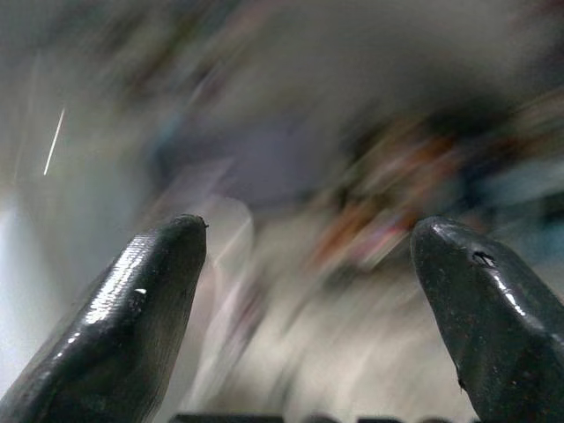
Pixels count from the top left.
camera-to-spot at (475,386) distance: 0.07 meters
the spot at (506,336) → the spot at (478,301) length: 0.01 meters
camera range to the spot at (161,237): 0.08 meters
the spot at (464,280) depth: 0.08 meters
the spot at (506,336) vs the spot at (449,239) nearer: the spot at (506,336)
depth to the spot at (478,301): 0.07 meters
